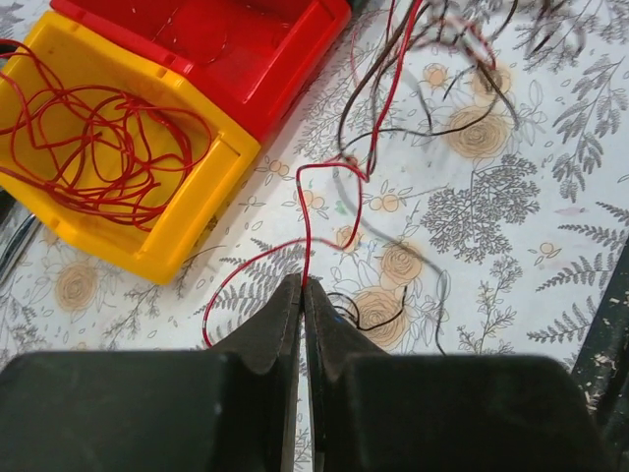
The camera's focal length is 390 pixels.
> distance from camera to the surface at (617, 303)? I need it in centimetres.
The camera sees the surface at (617, 303) at a depth of 23 cm.
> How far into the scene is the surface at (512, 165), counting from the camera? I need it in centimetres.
The distance from the camera to the surface at (512, 165) is 26 cm.
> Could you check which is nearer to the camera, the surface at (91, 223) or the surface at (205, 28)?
Measured from the camera, the closer of the surface at (91, 223) and the surface at (205, 28) is the surface at (91, 223).
